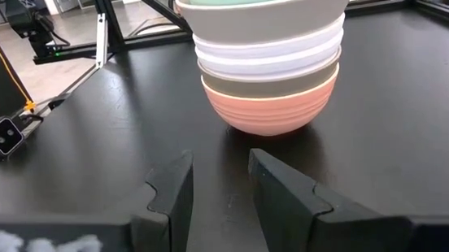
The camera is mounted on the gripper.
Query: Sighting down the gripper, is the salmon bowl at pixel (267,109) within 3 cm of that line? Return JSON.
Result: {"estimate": false}
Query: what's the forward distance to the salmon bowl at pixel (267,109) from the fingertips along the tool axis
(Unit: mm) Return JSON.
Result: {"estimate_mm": 149}
